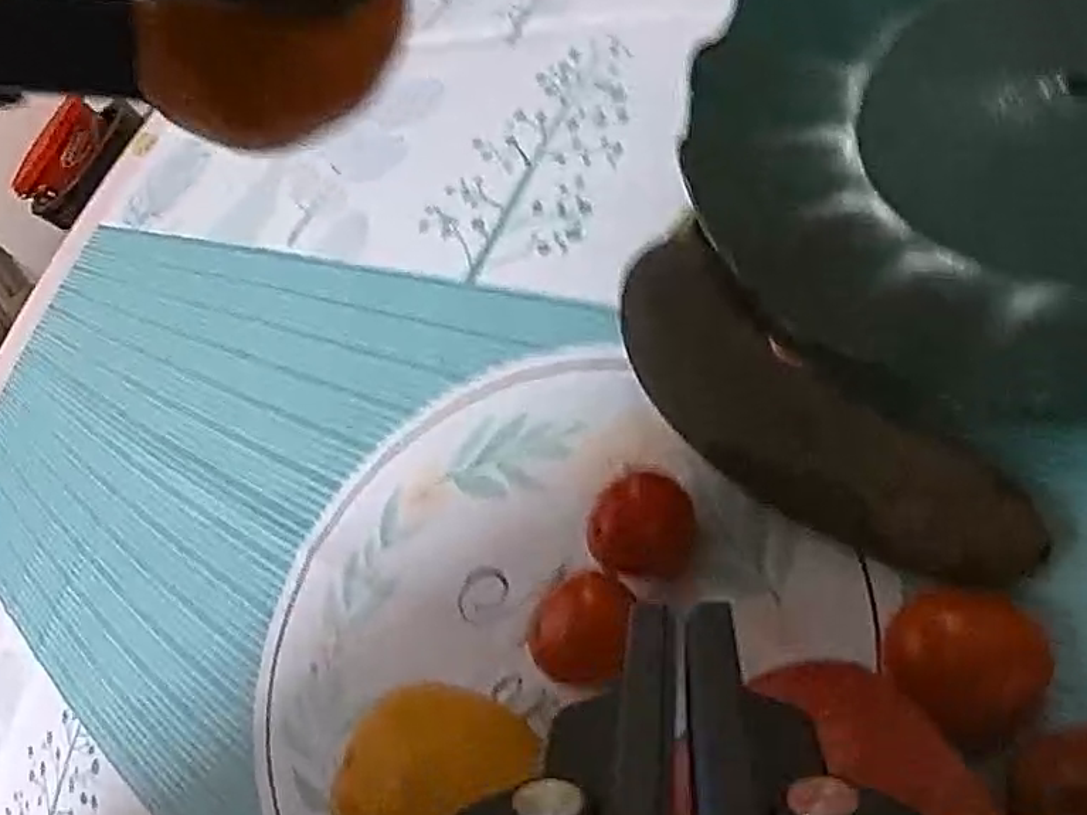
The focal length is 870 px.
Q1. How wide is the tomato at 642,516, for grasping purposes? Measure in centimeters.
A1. 2.7 cm

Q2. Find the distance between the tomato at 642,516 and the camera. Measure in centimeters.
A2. 20.7 cm

